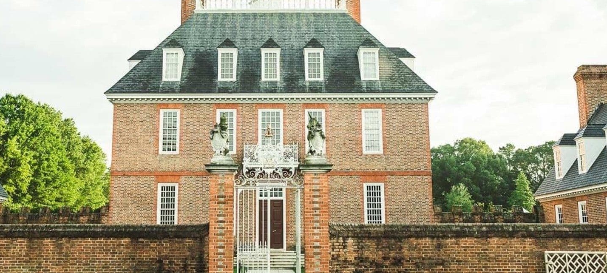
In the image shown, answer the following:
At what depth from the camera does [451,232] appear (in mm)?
13552

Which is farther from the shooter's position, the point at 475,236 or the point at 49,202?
the point at 49,202

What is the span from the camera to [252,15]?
27580mm

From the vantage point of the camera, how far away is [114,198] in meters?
23.2

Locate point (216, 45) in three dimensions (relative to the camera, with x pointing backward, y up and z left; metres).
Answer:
(-26.15, 4.01, 3.82)

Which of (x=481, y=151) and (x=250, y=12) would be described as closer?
(x=250, y=12)

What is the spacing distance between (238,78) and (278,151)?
10.7 meters

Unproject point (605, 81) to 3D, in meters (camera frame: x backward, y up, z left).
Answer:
(-28.24, 2.50, -13.77)

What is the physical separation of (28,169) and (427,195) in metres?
23.8

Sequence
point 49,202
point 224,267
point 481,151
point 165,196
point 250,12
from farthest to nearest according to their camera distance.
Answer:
point 481,151, point 49,202, point 250,12, point 165,196, point 224,267

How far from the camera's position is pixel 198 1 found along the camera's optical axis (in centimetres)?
2757

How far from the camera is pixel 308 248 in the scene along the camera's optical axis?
12100 mm

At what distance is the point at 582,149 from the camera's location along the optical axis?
25161 millimetres

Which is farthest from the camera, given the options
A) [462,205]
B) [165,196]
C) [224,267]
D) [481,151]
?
[481,151]

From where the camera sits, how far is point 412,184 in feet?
78.9

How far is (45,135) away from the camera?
132ft

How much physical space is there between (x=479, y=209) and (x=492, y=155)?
4387cm

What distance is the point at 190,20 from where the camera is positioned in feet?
88.8

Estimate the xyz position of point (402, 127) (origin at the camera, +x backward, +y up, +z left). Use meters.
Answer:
(-24.39, 0.37, -3.96)

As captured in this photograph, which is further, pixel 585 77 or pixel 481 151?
pixel 481 151

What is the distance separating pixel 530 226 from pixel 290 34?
1568 centimetres

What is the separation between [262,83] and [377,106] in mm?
4805

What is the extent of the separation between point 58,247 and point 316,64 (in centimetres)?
1460
